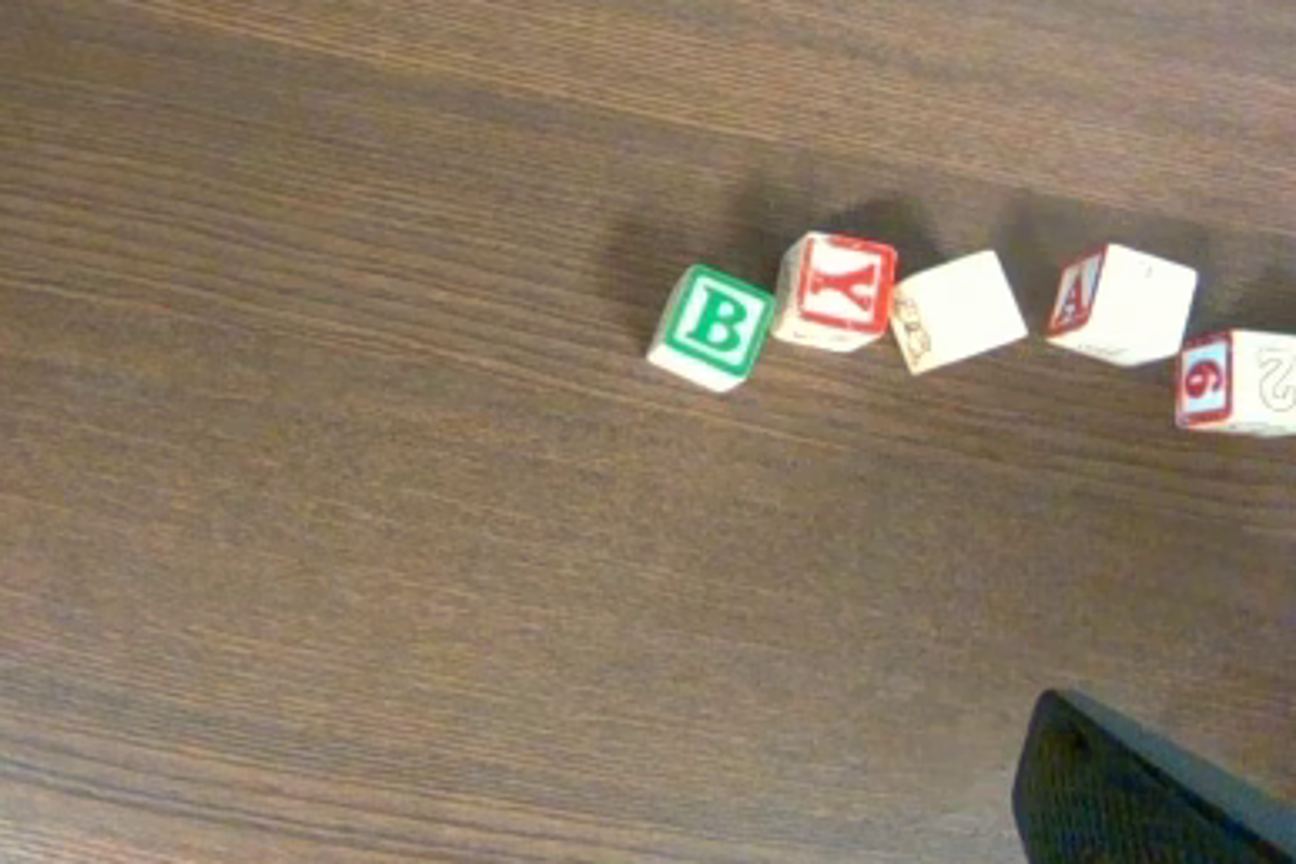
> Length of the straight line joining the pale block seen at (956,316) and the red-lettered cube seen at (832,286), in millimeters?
41 mm
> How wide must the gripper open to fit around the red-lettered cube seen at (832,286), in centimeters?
3.6 cm
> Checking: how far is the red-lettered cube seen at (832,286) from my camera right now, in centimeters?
35.2 cm
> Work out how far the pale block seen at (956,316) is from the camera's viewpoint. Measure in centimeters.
35.1 cm
